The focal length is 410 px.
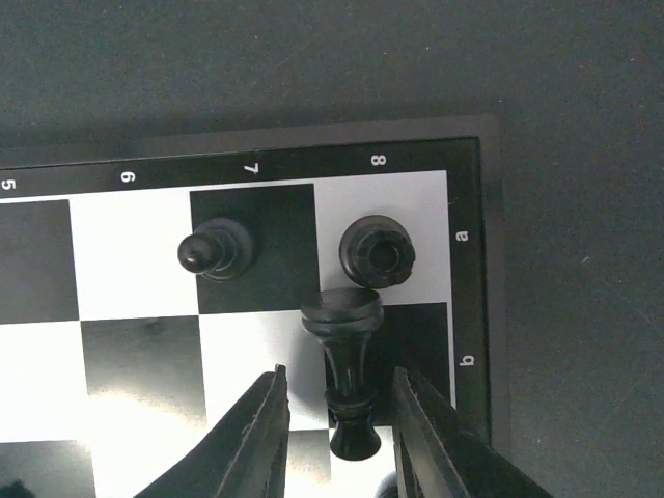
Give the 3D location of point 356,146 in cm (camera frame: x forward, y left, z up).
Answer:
(10.0, -0.7, 2.5)

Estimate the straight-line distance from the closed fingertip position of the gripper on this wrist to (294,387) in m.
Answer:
0.014

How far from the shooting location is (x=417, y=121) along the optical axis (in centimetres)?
10.1

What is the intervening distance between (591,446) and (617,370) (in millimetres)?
24

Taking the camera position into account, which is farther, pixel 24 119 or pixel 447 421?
pixel 24 119

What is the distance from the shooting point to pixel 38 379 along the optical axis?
106 millimetres

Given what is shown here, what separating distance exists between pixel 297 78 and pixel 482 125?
0.173ft

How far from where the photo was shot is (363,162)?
3.95 inches

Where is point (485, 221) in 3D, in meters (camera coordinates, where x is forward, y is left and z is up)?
(0.100, -0.039, 0.007)

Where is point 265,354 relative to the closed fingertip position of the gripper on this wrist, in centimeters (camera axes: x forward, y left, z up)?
(0.8, 1.9, 0.7)

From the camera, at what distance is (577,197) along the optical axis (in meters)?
0.115

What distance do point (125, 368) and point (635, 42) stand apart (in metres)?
0.165

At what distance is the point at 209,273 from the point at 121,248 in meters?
0.026

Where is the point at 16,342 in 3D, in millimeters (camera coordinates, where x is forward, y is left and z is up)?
(106, 82, -24)

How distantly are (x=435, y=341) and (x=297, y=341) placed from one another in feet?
0.115

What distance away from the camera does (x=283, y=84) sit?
0.115 meters

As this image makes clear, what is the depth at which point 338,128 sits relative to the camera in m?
0.101

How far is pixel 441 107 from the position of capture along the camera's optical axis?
0.375 feet

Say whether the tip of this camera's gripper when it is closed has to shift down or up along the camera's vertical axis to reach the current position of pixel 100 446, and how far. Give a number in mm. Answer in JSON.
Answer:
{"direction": "down", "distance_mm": 19}

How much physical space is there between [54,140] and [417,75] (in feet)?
0.351

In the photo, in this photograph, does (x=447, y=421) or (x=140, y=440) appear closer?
(x=447, y=421)

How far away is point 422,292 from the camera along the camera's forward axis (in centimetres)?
10.2

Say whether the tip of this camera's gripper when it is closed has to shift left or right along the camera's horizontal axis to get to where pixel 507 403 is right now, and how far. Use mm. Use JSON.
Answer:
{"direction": "right", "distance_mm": 44}

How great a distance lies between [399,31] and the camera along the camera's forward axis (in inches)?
4.47
